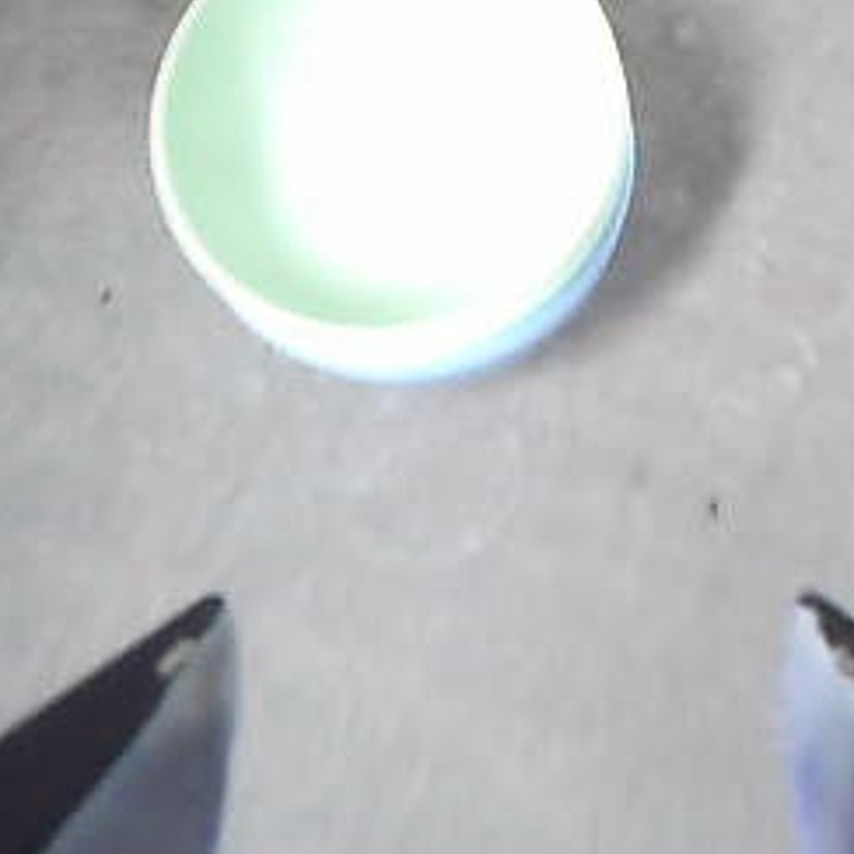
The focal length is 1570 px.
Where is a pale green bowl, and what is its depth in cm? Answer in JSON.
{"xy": [390, 99], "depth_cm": 51.5}
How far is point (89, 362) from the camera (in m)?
0.520
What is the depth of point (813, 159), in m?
0.511
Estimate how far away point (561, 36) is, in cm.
47.6
